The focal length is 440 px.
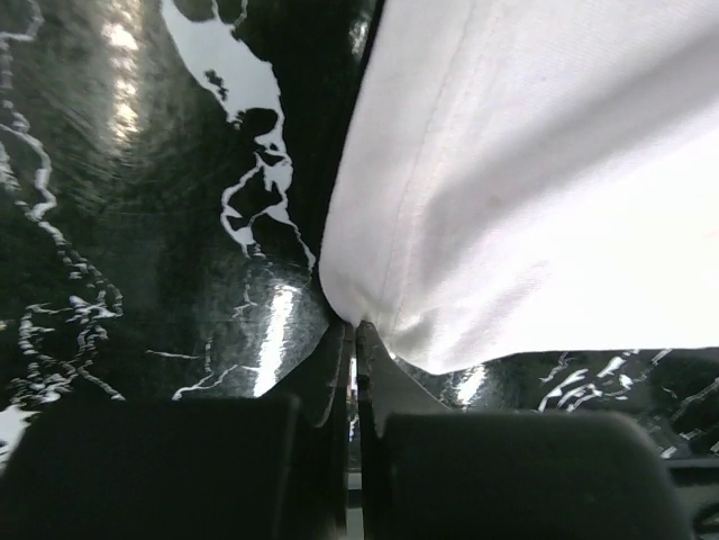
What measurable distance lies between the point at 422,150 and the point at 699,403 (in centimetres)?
24.6

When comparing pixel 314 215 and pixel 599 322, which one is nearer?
pixel 314 215

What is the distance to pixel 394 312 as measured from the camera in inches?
5.80

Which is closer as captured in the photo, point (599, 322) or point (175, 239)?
point (175, 239)

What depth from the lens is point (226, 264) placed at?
0.127 m

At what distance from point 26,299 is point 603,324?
19.8 cm

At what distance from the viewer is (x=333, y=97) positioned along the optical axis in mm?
102

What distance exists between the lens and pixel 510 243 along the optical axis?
13.4 cm

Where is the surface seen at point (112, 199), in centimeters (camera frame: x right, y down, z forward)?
(-6.2, -1.8, 10.8)

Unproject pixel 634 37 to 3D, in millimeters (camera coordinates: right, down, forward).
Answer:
(66, -57, 104)

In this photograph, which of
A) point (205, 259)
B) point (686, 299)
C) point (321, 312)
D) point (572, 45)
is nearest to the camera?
point (572, 45)

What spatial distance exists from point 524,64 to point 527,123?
15 mm

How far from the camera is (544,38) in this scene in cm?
10.1

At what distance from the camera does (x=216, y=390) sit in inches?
6.36

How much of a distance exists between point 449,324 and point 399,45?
0.092m

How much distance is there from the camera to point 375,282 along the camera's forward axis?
13.9 cm

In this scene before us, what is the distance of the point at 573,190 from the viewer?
0.124 meters

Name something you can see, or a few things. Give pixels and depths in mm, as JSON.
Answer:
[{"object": "glossy marble-print tabletop", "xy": [124, 169], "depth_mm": 103}]
